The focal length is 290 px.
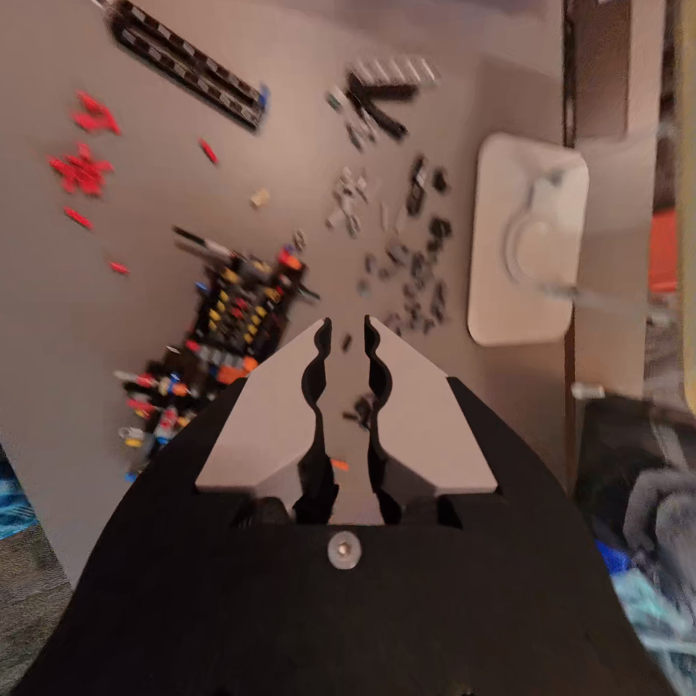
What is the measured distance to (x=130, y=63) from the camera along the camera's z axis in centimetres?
20.6

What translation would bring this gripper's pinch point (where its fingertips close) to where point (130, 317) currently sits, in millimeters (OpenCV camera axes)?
(-171, -9, 76)

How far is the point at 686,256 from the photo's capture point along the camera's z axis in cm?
20.0

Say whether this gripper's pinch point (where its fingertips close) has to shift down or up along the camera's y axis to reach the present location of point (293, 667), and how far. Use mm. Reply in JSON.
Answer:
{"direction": "down", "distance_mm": 56}

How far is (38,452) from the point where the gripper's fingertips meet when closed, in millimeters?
263

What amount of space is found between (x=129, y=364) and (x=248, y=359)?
0.10 metres

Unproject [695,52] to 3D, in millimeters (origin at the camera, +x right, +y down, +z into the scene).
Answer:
(196, -167, 165)

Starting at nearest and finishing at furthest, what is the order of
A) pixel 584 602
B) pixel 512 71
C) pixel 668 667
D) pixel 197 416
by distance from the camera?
pixel 584 602
pixel 197 416
pixel 512 71
pixel 668 667

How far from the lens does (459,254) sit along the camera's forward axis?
1.054 ft

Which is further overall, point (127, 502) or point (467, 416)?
point (467, 416)

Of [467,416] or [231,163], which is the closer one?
[467,416]

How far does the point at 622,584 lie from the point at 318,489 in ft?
1.02

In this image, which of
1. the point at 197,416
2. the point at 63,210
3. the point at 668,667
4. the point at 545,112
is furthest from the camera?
the point at 668,667

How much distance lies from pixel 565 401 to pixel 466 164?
0.34 meters

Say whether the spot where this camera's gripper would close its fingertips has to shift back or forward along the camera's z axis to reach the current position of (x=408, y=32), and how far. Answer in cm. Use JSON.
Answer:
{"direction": "forward", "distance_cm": 11.4}

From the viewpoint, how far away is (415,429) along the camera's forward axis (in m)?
0.08

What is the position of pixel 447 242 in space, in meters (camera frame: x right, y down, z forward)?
(0.107, -0.113, 0.314)

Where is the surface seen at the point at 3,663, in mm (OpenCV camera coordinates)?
(-1028, 942, 872)

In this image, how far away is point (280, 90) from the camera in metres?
0.24

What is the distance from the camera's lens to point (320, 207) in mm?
265

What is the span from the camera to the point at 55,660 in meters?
0.04

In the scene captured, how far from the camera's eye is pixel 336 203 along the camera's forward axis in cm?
26.9

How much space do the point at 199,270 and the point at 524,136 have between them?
14.67 inches

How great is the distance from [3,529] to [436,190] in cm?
49.8

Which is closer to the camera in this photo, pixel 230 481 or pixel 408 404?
pixel 230 481

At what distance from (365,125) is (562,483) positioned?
54.0 centimetres

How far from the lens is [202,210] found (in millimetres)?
234
